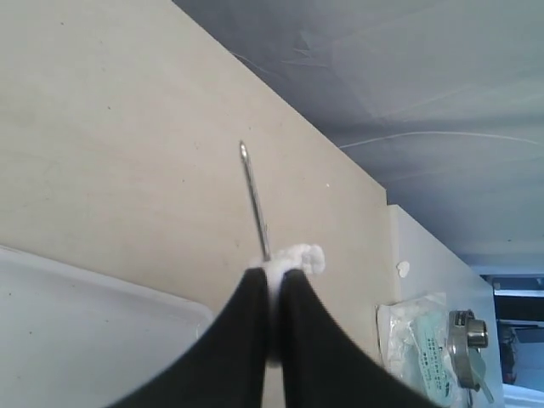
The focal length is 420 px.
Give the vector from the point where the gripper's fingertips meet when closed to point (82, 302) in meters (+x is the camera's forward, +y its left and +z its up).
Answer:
(0.156, 0.125, -0.044)

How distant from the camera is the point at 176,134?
0.38m

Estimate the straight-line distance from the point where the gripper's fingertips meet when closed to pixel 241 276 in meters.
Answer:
0.32

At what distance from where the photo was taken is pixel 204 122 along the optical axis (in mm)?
418

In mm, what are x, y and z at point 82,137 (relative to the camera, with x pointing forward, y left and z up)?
(299, 134, 34)

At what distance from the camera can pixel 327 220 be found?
62.9 centimetres

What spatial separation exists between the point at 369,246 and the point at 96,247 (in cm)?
55.9

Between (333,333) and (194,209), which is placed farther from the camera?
(194,209)

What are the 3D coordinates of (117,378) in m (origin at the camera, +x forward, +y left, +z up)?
(0.288, 0.104, -0.132)

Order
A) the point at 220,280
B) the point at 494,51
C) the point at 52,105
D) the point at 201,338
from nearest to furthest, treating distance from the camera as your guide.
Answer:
the point at 201,338 → the point at 52,105 → the point at 220,280 → the point at 494,51

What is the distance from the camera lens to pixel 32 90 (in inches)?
10.78

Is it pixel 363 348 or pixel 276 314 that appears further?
pixel 363 348

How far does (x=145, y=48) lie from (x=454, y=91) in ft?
1.86

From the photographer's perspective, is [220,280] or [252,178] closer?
[220,280]

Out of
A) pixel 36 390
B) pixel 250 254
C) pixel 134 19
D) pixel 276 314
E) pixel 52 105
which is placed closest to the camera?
pixel 276 314

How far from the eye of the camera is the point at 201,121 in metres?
0.41

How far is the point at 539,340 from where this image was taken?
4.98 m

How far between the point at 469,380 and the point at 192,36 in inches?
44.34

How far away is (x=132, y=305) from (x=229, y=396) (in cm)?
27.0

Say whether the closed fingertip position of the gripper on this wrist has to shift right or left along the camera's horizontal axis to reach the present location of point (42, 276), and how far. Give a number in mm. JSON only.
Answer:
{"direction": "left", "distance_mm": 140}

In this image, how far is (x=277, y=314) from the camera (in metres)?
0.11

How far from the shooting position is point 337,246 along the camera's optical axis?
2.117ft

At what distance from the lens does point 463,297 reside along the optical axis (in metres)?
1.41

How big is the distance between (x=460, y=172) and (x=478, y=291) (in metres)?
0.93

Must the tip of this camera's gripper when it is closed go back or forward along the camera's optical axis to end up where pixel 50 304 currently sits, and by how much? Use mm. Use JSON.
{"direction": "forward", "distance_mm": 138}

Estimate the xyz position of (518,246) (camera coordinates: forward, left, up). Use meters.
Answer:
(1.544, -0.902, -0.225)

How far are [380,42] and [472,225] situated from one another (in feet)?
3.04
